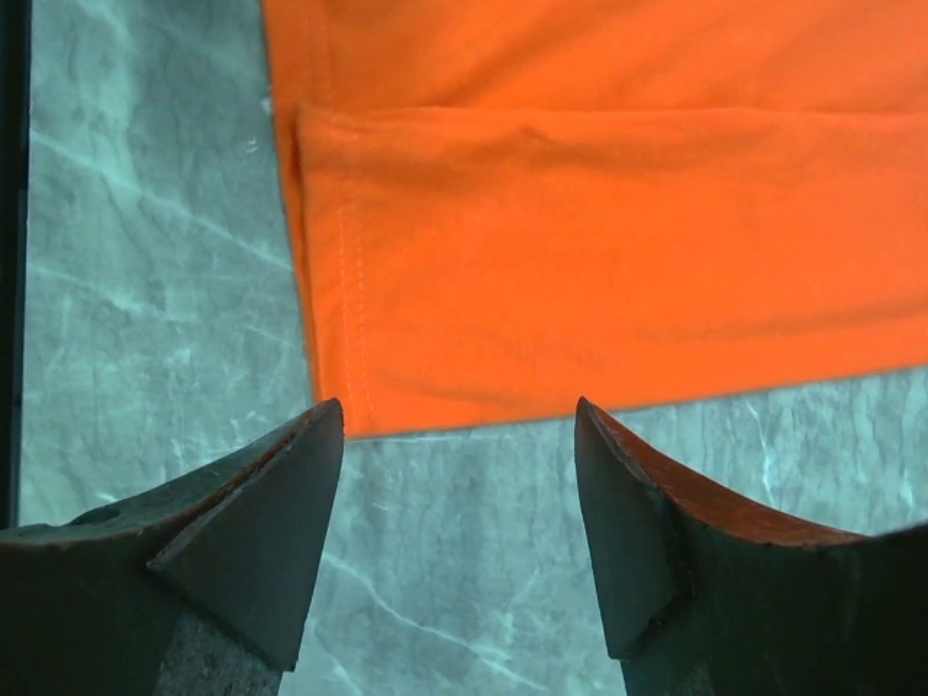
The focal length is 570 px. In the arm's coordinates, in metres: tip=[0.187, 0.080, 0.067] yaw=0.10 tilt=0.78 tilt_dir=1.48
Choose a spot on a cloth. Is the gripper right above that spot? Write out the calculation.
Cloth: at (627, 203)
Where the gripper would land: (431, 378)
Offset right in the image ≈ 0.073 m
Offset up in the image ≈ 0.064 m
Image right, in the arm's axes = (cos(yaw), sin(yaw)) = (cos(0.10), sin(0.10)) = (0.995, 0.100)
Image up, in the arm's axes = (-sin(yaw), cos(yaw)) = (-0.100, 0.995)
Move = offset right × image right + offset up × image up = 0.073 × (0.995, 0.100) + 0.064 × (-0.100, 0.995) = (0.066, 0.071) m
New position = tip + move = (0.187, 0.080) + (0.066, 0.071) = (0.253, 0.151) m
Length of the move = √(0.066² + 0.071²) = 0.097 m
Lined up (within 0.02 m)? 0.097 ≥ 0.02, so no
